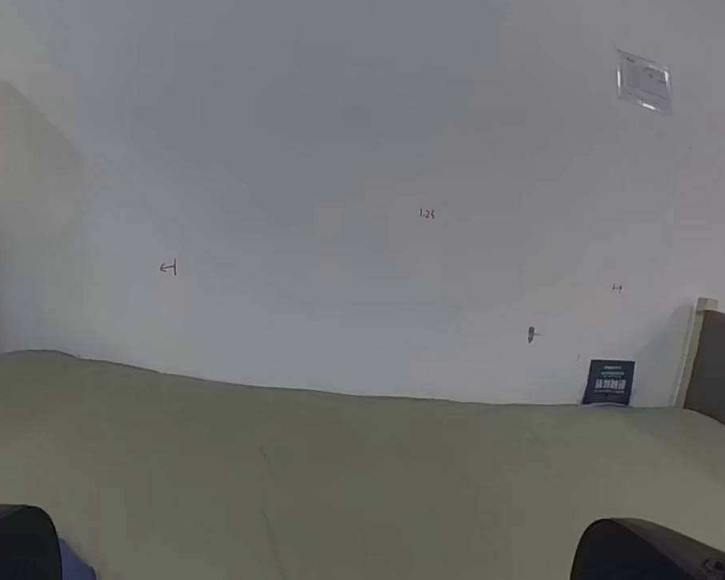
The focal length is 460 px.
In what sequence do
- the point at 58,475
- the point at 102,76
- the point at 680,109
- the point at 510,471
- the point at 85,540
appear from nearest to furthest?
the point at 85,540 < the point at 58,475 < the point at 510,471 < the point at 102,76 < the point at 680,109

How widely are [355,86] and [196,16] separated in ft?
1.531

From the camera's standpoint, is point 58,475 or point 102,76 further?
point 102,76

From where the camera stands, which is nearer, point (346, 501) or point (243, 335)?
point (346, 501)

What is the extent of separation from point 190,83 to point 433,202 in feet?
2.280

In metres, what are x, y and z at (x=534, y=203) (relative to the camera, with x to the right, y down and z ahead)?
(0.465, -0.232, 1.167)

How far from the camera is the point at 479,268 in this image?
1.174 metres

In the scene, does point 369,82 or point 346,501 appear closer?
point 346,501

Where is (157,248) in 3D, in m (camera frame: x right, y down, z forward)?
(-0.523, -0.108, 1.086)

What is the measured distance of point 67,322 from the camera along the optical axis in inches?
42.65

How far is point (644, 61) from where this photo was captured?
1145 millimetres

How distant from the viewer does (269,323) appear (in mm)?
1138

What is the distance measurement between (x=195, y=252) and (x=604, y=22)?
4.493 ft

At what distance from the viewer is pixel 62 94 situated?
1.001 meters

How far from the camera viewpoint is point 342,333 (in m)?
1.158

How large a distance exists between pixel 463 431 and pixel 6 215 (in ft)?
4.383

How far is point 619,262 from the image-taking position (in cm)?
121.5

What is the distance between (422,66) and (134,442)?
108.2cm

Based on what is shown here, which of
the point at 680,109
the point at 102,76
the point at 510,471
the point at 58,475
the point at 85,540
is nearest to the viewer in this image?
the point at 85,540

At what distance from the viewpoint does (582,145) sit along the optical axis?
1160 mm

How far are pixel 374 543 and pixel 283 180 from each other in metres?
0.849

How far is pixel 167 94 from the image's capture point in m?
1.036

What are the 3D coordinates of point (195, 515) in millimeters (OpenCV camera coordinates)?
(-219, 303, 534)
